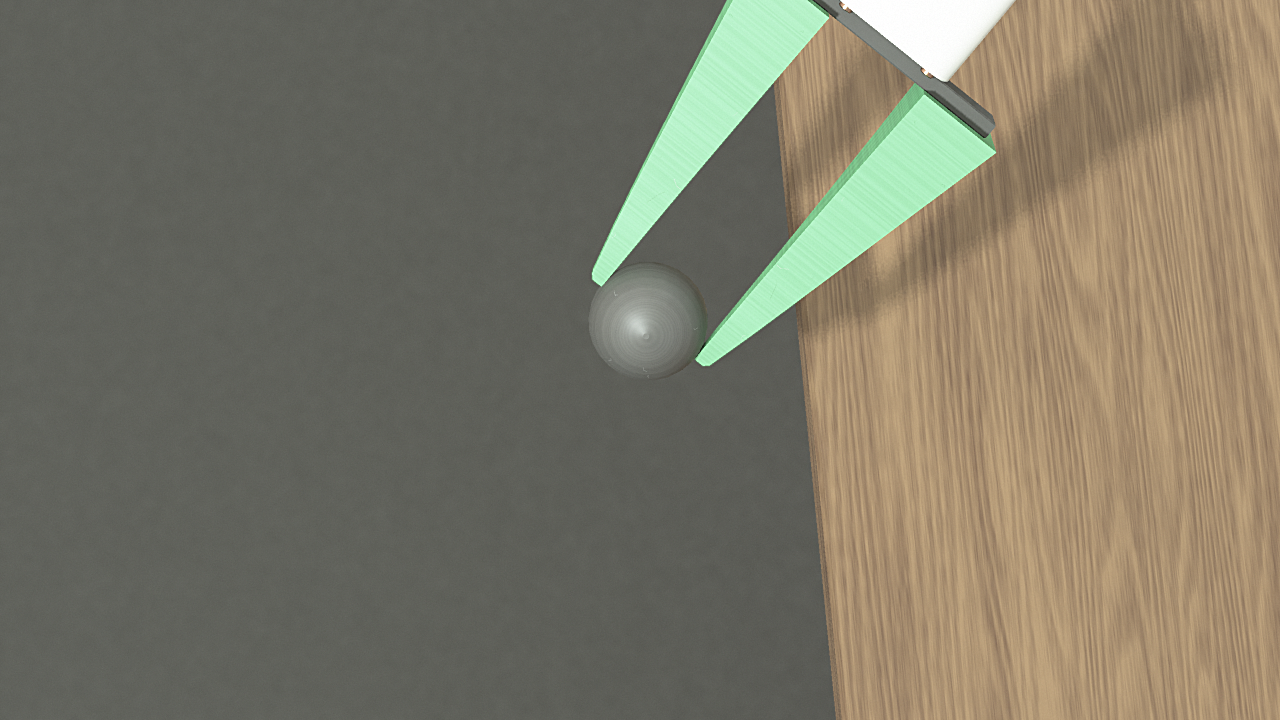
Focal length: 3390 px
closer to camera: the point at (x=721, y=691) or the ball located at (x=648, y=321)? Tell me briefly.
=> the ball located at (x=648, y=321)
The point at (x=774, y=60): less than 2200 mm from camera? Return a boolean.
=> true
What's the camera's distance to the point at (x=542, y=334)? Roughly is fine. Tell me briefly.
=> Depth: 1911 mm.
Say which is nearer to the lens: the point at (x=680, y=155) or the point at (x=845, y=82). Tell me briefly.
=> Going with the point at (x=680, y=155).
